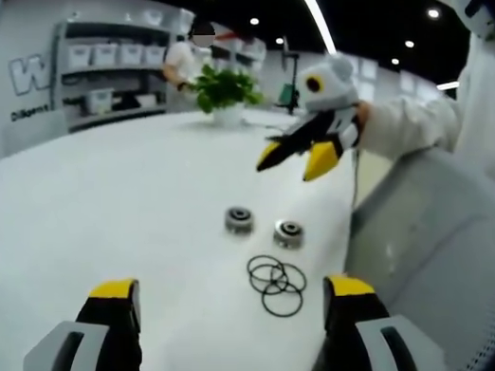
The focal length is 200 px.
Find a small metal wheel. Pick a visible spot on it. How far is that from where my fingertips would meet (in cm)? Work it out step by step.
Where the fingertips would meet: pixel (233, 281), depth ≈ 11.6 cm
Small metal wheel: pixel (237, 217), depth ≈ 27.4 cm
Ahead = object depth - fingertip depth = 27.4 - 11.6 = 15.8 cm
Right of the fingertips ≈ 1.0 cm
Down from the fingertips ≈ -1.7 cm
Straight-line distance = sqrt(ahead^2 + right^2 + down^2) = sqrt(15.8^2 + 1.0^2 + (-1.7)^2) = 15.9 cm
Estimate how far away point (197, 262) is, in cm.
21.9
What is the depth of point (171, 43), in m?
2.02
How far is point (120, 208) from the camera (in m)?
0.30
